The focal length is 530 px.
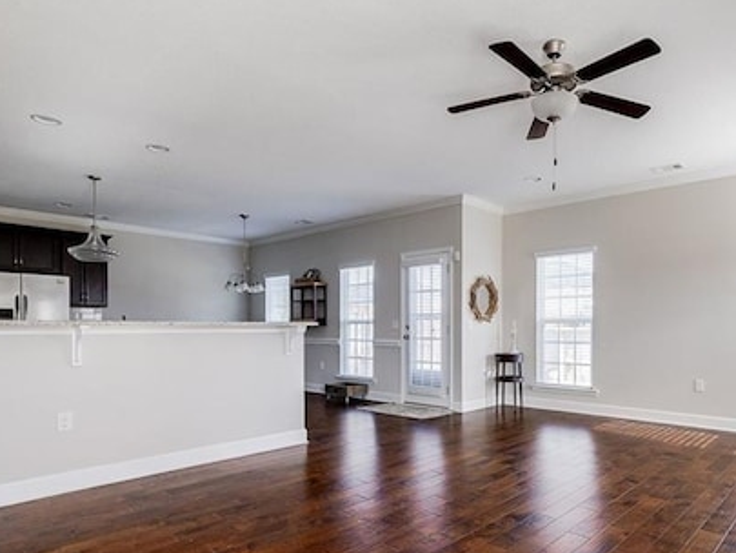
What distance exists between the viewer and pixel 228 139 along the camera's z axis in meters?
4.75

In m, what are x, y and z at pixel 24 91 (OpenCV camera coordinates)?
(-2.23, -1.21, 3.93)

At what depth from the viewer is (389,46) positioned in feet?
9.87

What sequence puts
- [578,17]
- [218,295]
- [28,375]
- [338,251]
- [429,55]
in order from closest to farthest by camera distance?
[578,17], [429,55], [28,375], [338,251], [218,295]

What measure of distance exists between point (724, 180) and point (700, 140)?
1.10 m

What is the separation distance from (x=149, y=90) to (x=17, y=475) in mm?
2608

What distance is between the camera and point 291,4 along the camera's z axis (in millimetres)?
2695

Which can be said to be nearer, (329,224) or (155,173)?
(155,173)

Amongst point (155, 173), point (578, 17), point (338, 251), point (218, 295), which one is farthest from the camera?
point (218, 295)

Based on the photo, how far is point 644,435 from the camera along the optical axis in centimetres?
472

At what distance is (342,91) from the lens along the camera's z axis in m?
3.65

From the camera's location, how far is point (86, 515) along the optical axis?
331 centimetres

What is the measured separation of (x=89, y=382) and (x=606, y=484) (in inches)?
142

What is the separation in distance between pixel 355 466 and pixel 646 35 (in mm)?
3461

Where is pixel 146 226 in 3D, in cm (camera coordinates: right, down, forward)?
(-344, -78, 908)

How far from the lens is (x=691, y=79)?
3132 mm

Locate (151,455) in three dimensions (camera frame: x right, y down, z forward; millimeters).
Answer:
(-1567, 1335, 4160)

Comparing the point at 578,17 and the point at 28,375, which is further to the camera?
the point at 28,375

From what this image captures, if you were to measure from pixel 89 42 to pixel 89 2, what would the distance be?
44cm

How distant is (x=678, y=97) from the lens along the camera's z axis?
3.40 meters

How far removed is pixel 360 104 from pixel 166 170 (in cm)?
278

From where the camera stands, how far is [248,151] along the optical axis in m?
5.08

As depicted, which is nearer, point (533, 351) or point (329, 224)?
point (533, 351)
